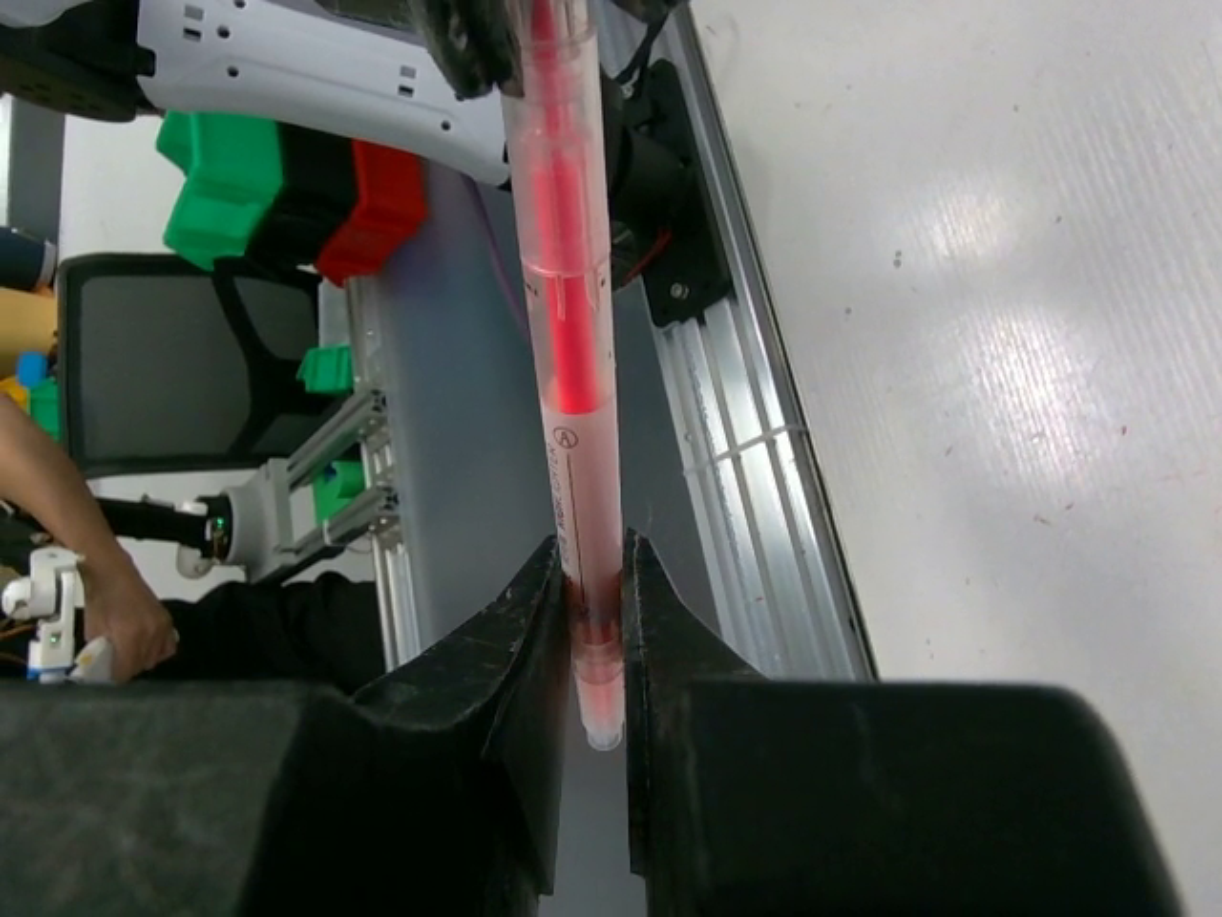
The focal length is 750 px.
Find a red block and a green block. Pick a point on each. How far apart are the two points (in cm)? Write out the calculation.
Red block: at (392, 209), depth ~ 79.3 cm
Green block: at (226, 153), depth ~ 68.7 cm
Gap across the image ~ 12.3 cm
Depth gap = 79.3 - 68.7 = 10.6 cm
Total distance = sqrt(gap across the image**2 + depth gap**2) = sqrt(12.3**2 + 10.6**2) = 16.2 cm
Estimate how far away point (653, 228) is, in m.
0.532
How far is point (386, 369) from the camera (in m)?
0.886
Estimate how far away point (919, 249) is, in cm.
42.0
